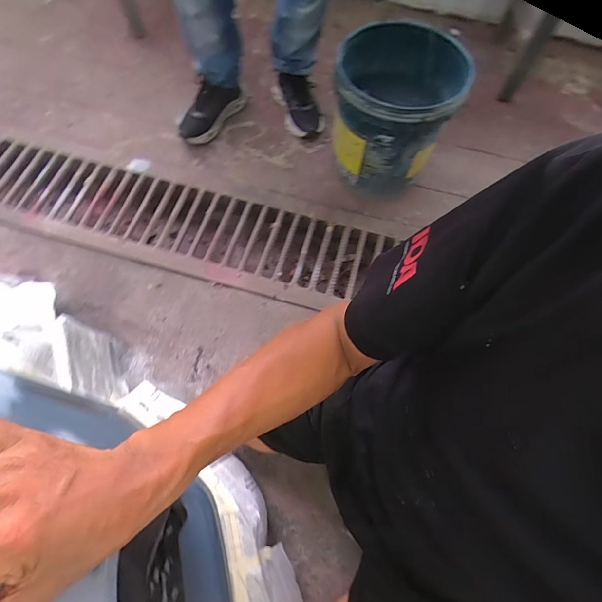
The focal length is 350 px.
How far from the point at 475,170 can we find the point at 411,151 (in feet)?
1.24

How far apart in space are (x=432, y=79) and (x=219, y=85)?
62.8cm

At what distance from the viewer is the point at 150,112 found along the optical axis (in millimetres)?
1179

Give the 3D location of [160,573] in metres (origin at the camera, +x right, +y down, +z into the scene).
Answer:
(-0.192, 0.373, 0.483)

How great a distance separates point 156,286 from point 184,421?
71.9 cm

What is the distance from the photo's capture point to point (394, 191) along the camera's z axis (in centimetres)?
98.8

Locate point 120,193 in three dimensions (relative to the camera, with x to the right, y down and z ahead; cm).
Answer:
(-56.9, -34.0, 111.3)

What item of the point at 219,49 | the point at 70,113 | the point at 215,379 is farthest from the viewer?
the point at 70,113

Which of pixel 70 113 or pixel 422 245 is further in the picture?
pixel 70 113

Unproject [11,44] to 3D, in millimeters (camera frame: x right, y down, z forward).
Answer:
(-1146, -1015, 1397)

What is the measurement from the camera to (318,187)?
1.04 m

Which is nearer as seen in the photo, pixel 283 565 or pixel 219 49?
pixel 283 565

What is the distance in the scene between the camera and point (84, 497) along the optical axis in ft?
0.71

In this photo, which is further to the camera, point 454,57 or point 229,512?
point 454,57

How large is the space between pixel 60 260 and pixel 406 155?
95.0cm

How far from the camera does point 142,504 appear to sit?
240mm

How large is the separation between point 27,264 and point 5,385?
2.389 ft

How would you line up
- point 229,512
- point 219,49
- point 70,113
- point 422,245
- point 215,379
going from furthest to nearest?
point 70,113 > point 219,49 > point 215,379 > point 229,512 > point 422,245

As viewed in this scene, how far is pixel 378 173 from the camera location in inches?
36.85

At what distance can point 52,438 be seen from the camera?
0.24m

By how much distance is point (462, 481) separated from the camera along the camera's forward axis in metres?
0.30

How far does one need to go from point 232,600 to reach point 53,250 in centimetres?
93.5

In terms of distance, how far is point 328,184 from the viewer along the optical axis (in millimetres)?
1028
